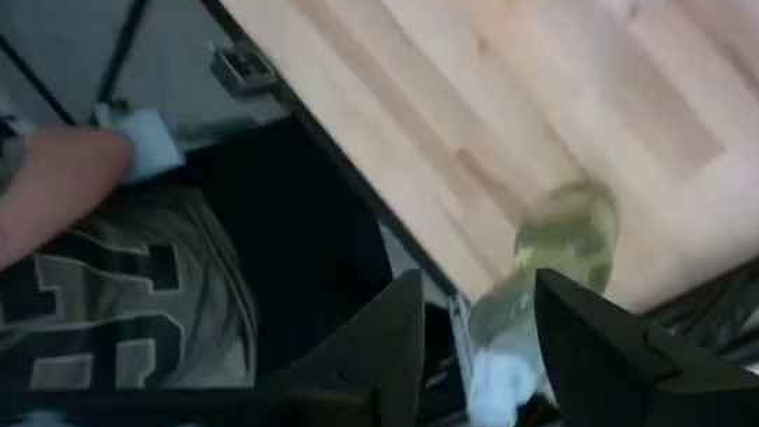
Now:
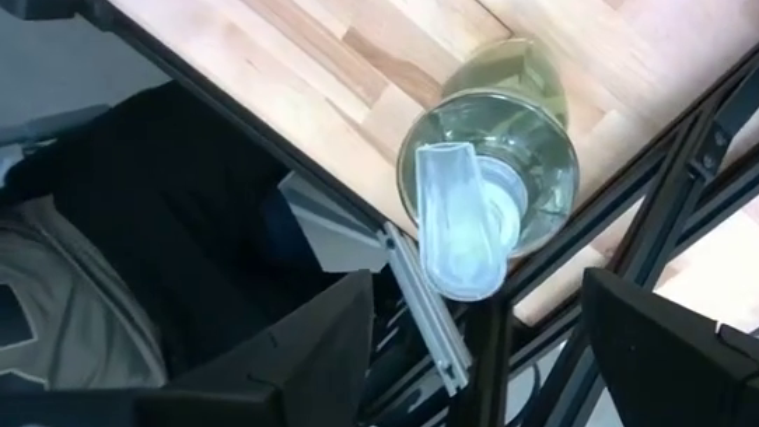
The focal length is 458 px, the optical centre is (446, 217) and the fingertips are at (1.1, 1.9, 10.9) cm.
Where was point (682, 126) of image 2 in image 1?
[714, 288]
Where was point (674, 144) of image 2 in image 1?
[705, 302]
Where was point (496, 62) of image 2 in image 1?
[564, 218]
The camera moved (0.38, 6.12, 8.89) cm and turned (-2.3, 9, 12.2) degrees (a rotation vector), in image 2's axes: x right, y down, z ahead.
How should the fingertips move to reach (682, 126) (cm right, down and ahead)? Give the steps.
Match in image 1: (714, 288)
Lens distortion: small
Corrected for the turn = (714, 288) rotated by (2.3, -9, -12.2) degrees = (631, 218)
Parallax in y = 218 - 126 = 92 px
Pixels from centre = 218 - 217 = 1 px
Depth = (focal length * move down - pixels from centre * move ahead) / parallax = (458 * 6.12 - 1 * 8.89) / 92 = (2802.96 - 8.89) / 92 = 2794.07 / 92 = 30.4 cm
Right of the camera ~ 15.9 cm
Down from the camera ~ -6.1 cm
From the fingertips = (right, down, depth) - fingertips = (15.9, -6.1, 30.4) - (1.1, 1.9, 10.9) = (14.8, -8.0, 19.5) cm
Would the fingertips close on that exact spot? no
